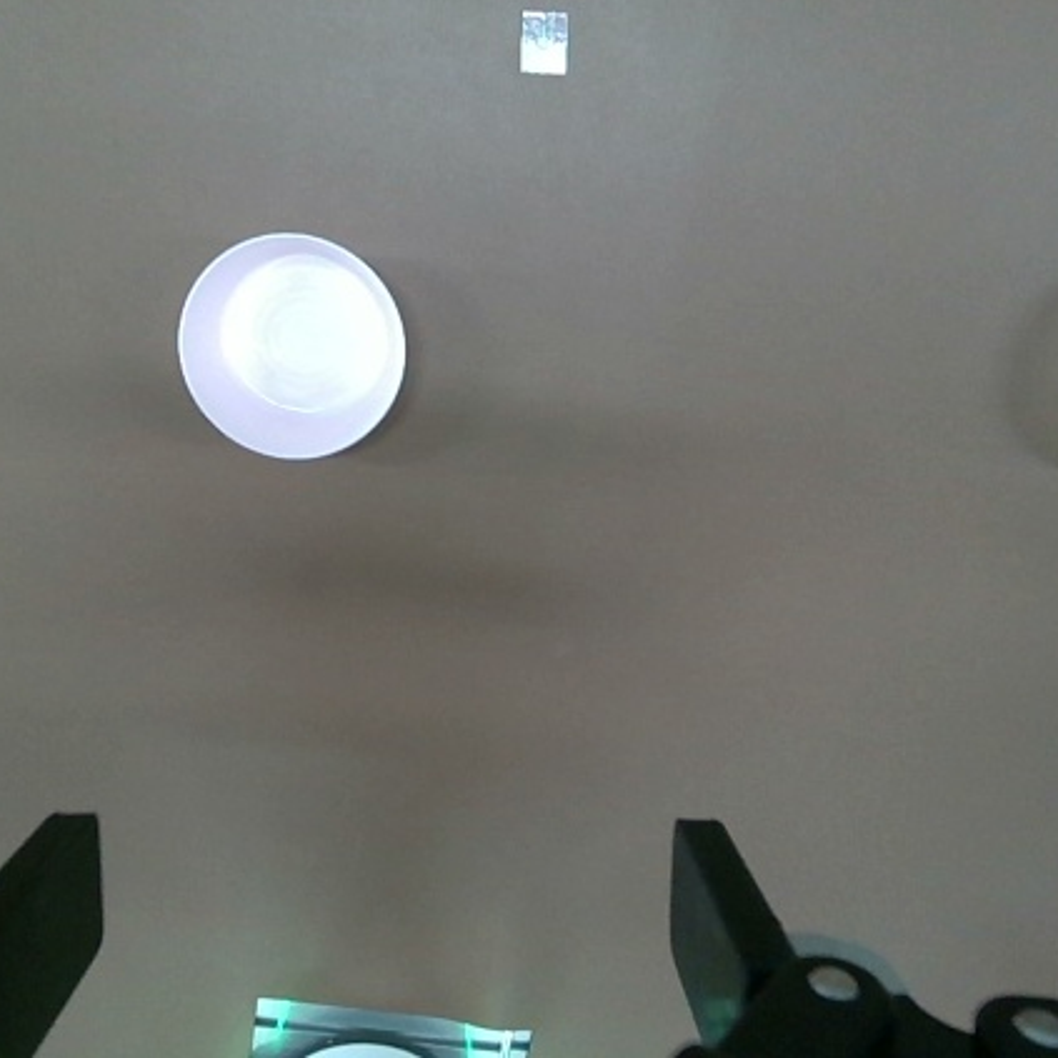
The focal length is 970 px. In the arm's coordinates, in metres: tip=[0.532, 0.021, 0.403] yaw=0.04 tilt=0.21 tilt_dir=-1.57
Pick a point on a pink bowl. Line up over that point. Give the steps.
Pink bowl: at (291, 346)
Spot straight below the gripper: (439, 365)
Gap right in the picture ≈ -0.085 m
Gap up in the picture ≈ 0.013 m
Picture right, in the arm's axes = (cos(yaw), sin(yaw)) = (cos(0.04), sin(0.04)) = (0.999, 0.040)
Picture up, in the arm's axes = (-sin(yaw), cos(yaw)) = (-0.040, 0.999)
Move = gap right × picture right + gap up × picture up = -0.085 × (0.999, 0.040) + 0.013 × (-0.040, 0.999) = (-0.085, 0.010) m
Target = tip + move = (0.532, 0.021) + (-0.085, 0.010) = (0.447, 0.031) m
Distance to move = √((-0.085)² + 0.010²) = 0.086 m
Already lined up (within 0.02 m)? 0.086 ≥ 0.02, so no
